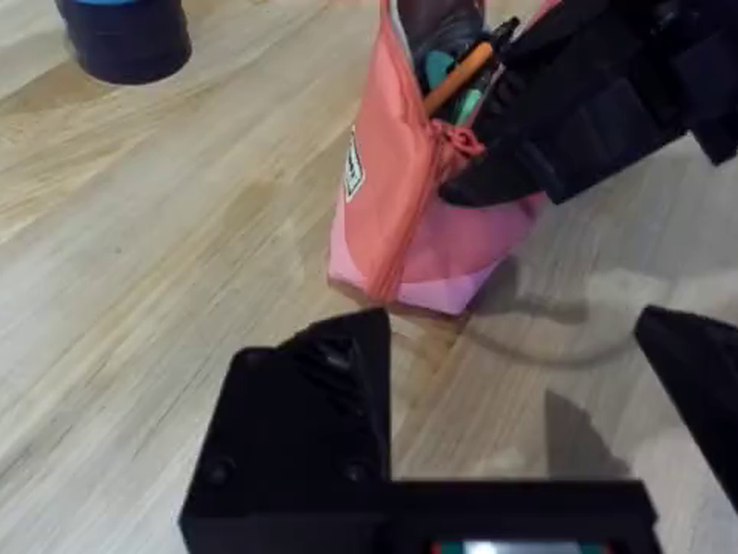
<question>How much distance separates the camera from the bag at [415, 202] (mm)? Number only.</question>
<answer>242</answer>
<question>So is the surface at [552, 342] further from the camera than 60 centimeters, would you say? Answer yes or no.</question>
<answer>No</answer>
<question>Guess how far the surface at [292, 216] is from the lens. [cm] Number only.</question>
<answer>33.1</answer>
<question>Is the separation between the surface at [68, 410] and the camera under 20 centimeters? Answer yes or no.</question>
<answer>No</answer>
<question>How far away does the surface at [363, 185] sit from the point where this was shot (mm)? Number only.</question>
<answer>266</answer>
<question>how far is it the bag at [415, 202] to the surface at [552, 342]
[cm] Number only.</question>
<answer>12.0</answer>
